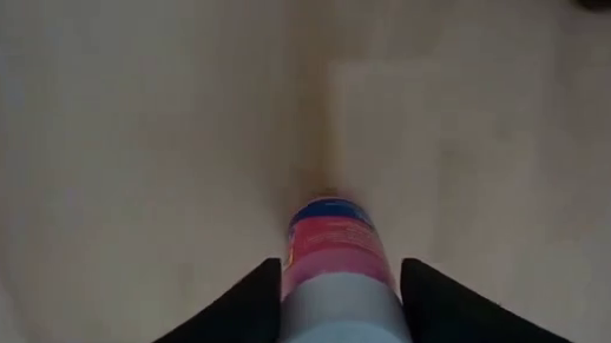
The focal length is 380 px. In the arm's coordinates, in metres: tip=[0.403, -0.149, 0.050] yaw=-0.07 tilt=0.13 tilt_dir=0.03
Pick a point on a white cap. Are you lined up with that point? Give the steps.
White cap: at (337, 311)
Spot straight below the gripper: (345, 281)
Gap right in the image ≈ -0.007 m
Gap up in the image ≈ 0.006 m (measured parallel to the ground, though from here the point appears below the landing spot)
Image right, in the arm's axes = (cos(yaw), sin(yaw)) = (cos(-0.07), sin(-0.07)) = (0.998, -0.070)
Image up, in the arm's axes = (-sin(yaw), cos(yaw)) = (0.070, 0.998)
Move = gap right × image right + gap up × image up = -0.007 × (0.998, -0.070) + 0.006 × (0.070, 0.998) = (-0.007, 0.006) m
Goal = tip + move = (0.403, -0.149) + (-0.007, 0.006) = (0.396, -0.143) m
Length of the move = √((-0.007)² + 0.006²) = 0.009 m
Lined up (within 0.02 m)? 0.009 < 0.02, so yes
